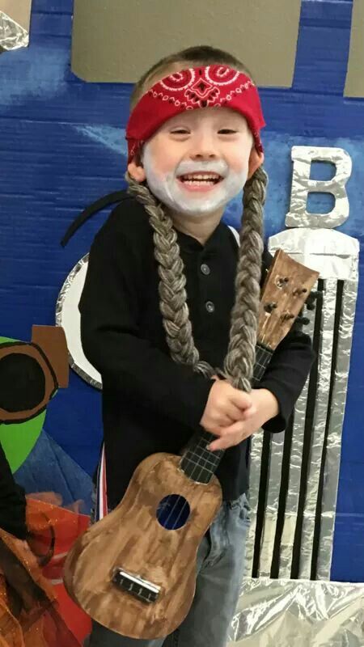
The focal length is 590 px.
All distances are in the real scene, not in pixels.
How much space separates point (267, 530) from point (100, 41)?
3.89 ft

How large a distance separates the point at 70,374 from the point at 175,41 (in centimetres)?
78

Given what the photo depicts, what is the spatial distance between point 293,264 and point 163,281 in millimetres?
219

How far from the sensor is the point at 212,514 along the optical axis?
33.3 inches

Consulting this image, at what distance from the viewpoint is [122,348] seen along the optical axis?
0.80 metres

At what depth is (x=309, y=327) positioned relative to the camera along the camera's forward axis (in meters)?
1.37

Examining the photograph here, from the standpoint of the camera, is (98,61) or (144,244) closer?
(144,244)

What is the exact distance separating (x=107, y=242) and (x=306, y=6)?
32.5 inches

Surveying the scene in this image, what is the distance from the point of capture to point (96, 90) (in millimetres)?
1288

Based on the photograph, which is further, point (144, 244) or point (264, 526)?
point (264, 526)

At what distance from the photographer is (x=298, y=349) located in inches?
36.7

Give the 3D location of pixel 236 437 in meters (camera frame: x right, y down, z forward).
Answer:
(0.08, 0.16, 0.82)

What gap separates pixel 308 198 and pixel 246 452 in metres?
0.66

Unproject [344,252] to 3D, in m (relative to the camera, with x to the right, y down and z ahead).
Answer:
(0.38, -0.16, 1.36)

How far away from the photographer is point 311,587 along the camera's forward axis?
145 centimetres

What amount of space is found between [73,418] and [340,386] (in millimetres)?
640

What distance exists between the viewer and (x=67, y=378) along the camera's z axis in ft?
4.52

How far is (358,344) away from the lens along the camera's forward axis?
4.61 feet

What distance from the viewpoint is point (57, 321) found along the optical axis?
1354 mm

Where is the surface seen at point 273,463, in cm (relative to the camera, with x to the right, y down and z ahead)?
(22, 33, 140)

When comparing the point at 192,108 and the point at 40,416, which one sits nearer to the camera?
the point at 192,108
